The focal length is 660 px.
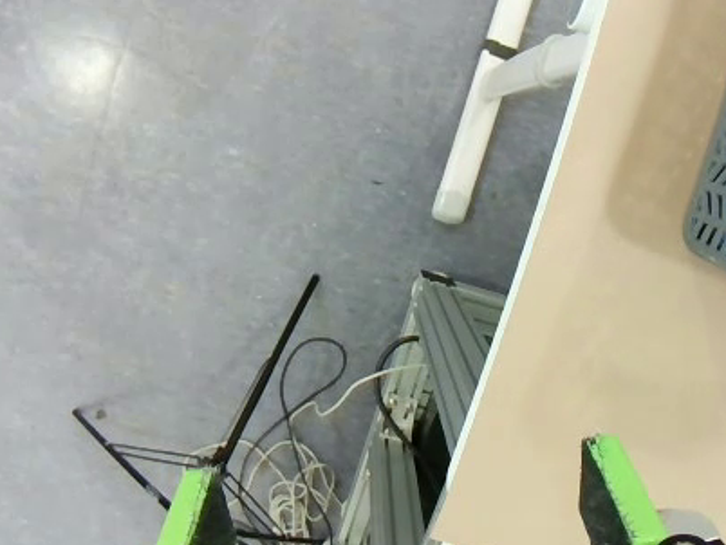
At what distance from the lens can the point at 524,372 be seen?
0.351 m

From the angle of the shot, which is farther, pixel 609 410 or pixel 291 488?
pixel 291 488

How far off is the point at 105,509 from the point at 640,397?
4.400 feet

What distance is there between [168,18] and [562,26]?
739 millimetres

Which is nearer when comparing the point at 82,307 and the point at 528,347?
the point at 528,347

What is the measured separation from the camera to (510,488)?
1.210ft

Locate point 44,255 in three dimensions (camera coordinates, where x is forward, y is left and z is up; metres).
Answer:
(1.224, 0.651, 0.034)

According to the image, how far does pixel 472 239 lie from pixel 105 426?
2.830 feet

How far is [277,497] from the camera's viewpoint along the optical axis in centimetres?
134.3

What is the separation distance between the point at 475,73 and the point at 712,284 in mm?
876

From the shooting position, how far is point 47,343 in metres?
1.267

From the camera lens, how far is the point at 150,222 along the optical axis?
120.9cm

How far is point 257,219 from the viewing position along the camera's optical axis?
120.8 cm

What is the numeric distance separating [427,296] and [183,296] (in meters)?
0.471

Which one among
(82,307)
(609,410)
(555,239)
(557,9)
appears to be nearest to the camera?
(555,239)

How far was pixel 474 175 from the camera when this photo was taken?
1171 mm

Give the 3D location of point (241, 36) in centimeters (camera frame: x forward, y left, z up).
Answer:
(113.3, 22.9, 43.0)

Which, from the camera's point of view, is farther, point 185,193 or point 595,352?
point 185,193

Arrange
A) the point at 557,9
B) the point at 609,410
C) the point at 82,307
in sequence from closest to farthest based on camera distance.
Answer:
the point at 609,410 → the point at 557,9 → the point at 82,307

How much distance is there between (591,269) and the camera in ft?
1.109

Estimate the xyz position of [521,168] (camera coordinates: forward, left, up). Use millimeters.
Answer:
(1193, -296, 196)

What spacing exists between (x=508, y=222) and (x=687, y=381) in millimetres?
881

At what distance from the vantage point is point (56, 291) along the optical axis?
1.240m
